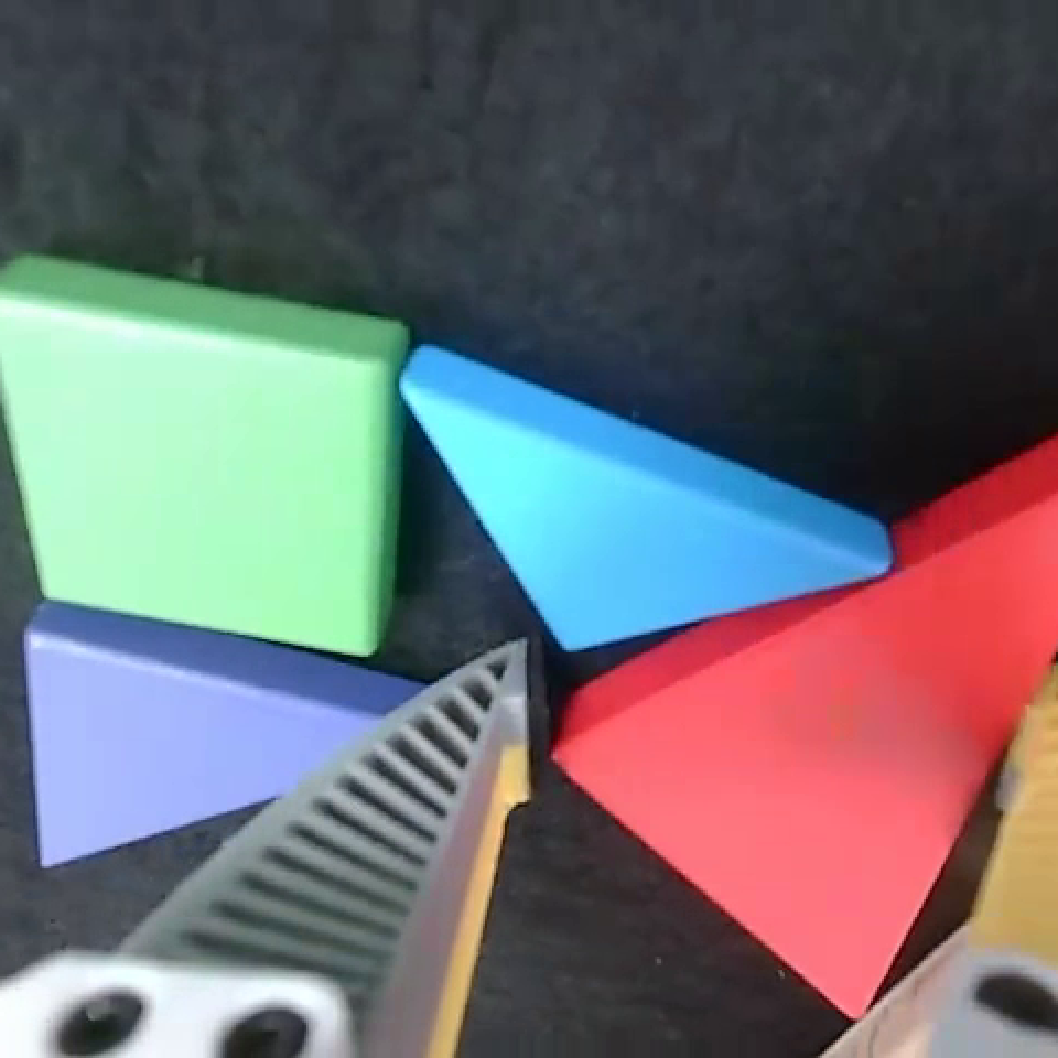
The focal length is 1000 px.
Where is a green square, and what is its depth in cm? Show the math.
Location: (206, 435)
Opposite edges: (8, 421), (398, 491)
Size in pixels = sqrt((398 - 8)^2 + (491 - 421)^2) = 396 px
Physical size: about 3.6 cm
Depth = focal length * physical size / size in pixels = 1000 * 3.6 / 396 = 9.1 cm
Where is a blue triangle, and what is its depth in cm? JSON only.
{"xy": [631, 534], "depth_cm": 10.2}
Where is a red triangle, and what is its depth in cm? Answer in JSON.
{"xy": [799, 750], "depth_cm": 11.6}
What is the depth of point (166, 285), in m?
0.09
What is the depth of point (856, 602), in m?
0.10
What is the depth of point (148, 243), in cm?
9.2
